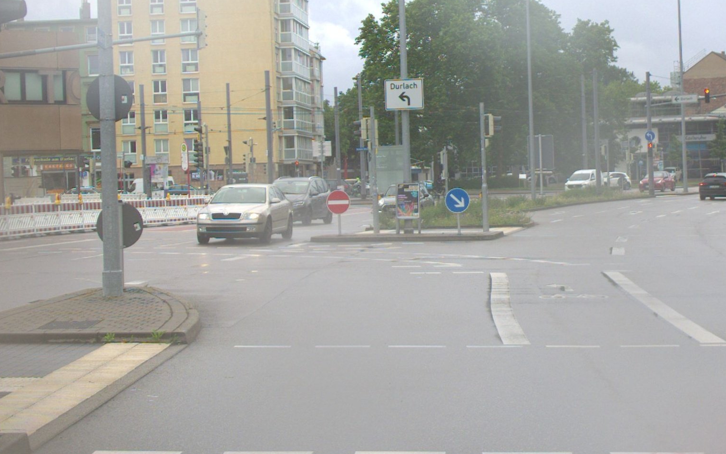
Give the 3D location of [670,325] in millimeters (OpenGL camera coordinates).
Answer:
(3209, -1025, -17059)

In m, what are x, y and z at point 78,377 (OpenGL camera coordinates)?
(-2.20, -1.16, -12.68)

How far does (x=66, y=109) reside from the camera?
64534 mm

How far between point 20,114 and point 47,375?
51936 mm

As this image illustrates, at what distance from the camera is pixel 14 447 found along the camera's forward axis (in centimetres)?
879

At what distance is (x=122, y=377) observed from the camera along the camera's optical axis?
1266 centimetres

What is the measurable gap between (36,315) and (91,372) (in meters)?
4.44

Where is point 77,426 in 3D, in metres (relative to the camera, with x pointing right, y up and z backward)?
(-1.78, -1.23, -10.20)

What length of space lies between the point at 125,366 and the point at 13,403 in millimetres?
2127

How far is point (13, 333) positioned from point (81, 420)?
5094mm

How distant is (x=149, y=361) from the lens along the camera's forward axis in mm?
13788

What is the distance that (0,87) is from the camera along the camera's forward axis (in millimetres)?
62617

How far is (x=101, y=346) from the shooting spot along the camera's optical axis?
1502 centimetres

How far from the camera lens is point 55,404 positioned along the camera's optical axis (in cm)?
1140

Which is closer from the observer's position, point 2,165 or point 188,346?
point 188,346

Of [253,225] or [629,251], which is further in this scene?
[253,225]

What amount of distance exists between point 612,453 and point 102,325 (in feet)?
25.8

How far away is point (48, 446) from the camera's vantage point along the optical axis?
30.8 feet

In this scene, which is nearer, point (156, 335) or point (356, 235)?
point (156, 335)

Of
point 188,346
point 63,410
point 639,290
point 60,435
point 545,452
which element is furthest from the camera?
point 639,290

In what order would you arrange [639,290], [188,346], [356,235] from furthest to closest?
[356,235] > [639,290] > [188,346]

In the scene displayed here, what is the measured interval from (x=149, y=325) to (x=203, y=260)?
14.6 m

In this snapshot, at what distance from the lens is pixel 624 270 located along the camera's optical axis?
26.4 m
